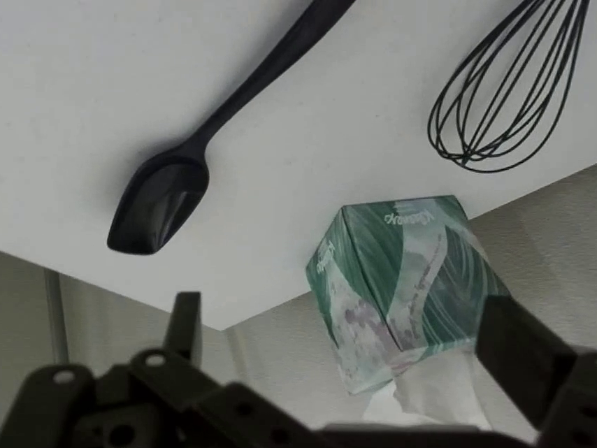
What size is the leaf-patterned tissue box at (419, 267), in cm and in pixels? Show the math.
True size ~ 14.9 cm
Edges: (322, 314), (477, 241)
Size in pixels = sqrt((477 - 322)**2 + (314 - 241)**2) = 171 px
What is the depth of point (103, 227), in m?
0.365
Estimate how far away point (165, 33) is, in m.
0.243
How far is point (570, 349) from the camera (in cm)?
12.6
